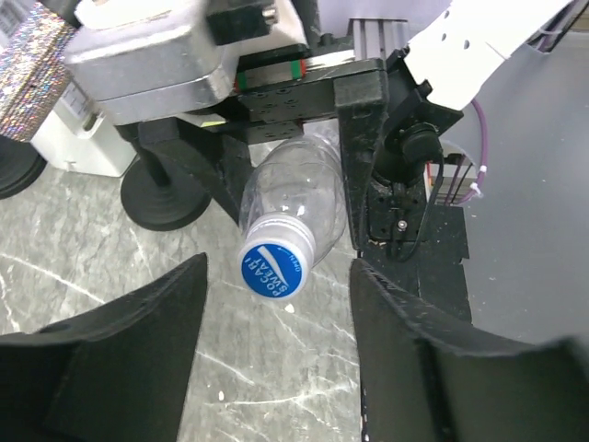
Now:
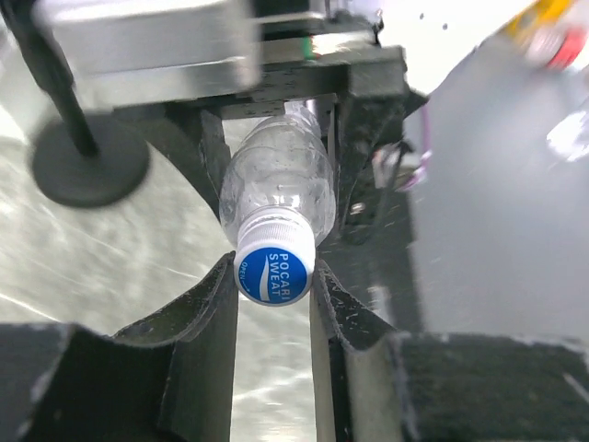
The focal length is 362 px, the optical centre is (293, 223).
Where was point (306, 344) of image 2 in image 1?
[346, 357]
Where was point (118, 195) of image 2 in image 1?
[186, 220]
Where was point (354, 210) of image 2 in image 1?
[399, 228]
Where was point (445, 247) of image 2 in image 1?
[503, 264]
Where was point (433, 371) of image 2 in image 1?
on the gripper
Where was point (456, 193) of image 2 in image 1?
[518, 208]
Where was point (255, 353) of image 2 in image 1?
[296, 361]
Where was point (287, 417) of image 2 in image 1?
[324, 425]
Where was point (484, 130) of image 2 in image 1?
[557, 137]
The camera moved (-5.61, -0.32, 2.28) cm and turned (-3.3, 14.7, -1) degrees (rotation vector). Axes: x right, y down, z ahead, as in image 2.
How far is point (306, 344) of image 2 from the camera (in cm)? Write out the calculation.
Same point in image 1: (346, 357)
Lens distortion: small
With the camera's turn undone = (346, 357) rotated by (3.3, -14.7, 1) degrees = (250, 333)
Parallax in x = 250 - 306 = -56 px
Pixels from centre = 250 - 293 = -43 px
Depth = (focal length · move right - pixels from centre · move ahead) / parallax = (362 · (-5.61) - (-43) · 2.28) / (-56) = (-2030.82 - (-98.04)) / (-56) = -1932.78 / (-56) = 34.5 cm
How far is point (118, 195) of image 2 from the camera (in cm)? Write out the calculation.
Same point in image 1: (186, 220)
Lens distortion: small
With the camera's turn undone = (186, 220) rotated by (3.3, -14.7, 1) degrees = (74, 194)
Parallax in x = 74 - 118 = -44 px
Pixels from centre = 74 - 293 = -219 px
Depth = (focal length · move right - pixels from centre · move ahead) / parallax = (362 · (-5.61) - (-219) · 2.28) / (-44) = (-2030.82 - (-499.32)) / (-44) = -1531.5 / (-44) = 34.8 cm
